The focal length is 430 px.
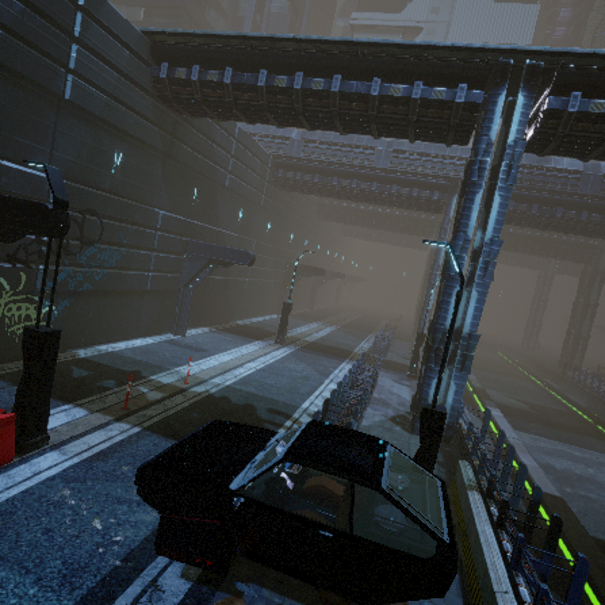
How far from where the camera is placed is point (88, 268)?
15.6 meters

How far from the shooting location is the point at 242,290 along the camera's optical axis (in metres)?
31.0

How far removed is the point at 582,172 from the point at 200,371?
24.4 metres

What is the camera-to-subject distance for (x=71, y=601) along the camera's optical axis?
5.34 m

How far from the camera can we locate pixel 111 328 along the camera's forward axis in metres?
17.8

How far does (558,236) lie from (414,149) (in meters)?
20.6

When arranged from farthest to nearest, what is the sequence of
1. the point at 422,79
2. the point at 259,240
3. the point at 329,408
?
the point at 259,240, the point at 422,79, the point at 329,408

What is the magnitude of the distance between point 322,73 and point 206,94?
4.51 metres

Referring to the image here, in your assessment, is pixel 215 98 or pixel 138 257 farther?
pixel 138 257

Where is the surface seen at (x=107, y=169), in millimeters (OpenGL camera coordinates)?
(-7204, 4885, -15633)

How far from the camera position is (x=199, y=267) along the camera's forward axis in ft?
70.4

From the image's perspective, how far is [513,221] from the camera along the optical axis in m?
28.3

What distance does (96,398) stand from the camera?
1182cm

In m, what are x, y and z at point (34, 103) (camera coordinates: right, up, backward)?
(-7.82, 5.79, -12.27)

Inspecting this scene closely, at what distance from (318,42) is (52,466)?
14.4 meters

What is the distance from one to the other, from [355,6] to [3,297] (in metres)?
60.8

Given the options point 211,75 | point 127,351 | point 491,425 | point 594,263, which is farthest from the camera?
point 594,263

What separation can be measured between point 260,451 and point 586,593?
27.1ft

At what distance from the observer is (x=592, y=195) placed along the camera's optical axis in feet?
84.6

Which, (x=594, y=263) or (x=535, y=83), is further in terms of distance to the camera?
(x=594, y=263)

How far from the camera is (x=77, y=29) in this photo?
1294cm

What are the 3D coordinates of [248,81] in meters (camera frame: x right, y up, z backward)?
(-1.98, 7.91, -15.42)
